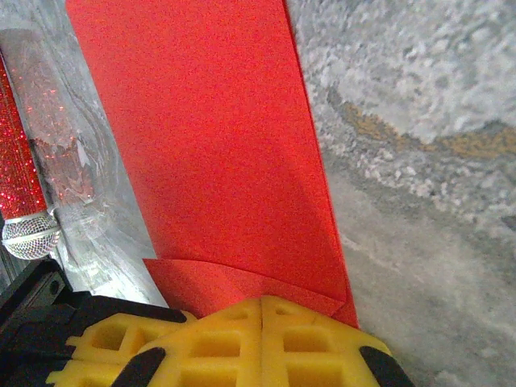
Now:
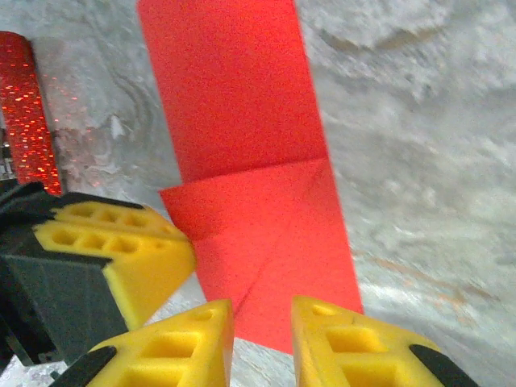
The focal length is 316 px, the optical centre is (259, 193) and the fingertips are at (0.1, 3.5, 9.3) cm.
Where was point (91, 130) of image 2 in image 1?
[61, 149]
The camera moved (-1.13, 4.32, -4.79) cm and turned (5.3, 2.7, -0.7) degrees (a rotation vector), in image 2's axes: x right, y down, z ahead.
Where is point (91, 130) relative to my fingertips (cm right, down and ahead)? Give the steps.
In image 1: (61, 149)
Lens distortion: small
Without the rotation = (61, 149) rotated by (-5.3, -2.7, 0.7) degrees = (42, 175)
Shift in x = 42 - 91 = -49 px
Pixels from centre = 42 - 259 = -217 px
Depth = (focal length * move right - pixels from centre * move ahead) / shift = (316 * (-1.13) - (-217) * (-4.79)) / (-49) = (-357.08 - 1039.43) / (-49) = -1396.51 / (-49) = 28.5 cm
Right of the camera = (x - centre x) * depth / focal length = (91 - 259) * 28.5 / 316 = -15.2 cm
Down from the camera = (y - centre y) * depth / focal length = (130 - 193) * 28.5 / 316 = -5.7 cm
From the fingertips = (right, down, depth) - fingertips = (-15.2, -5.7, 28.5) - (0.1, 3.5, 9.3) = (-15.3, -9.2, 19.2) cm
Between the fingers? no
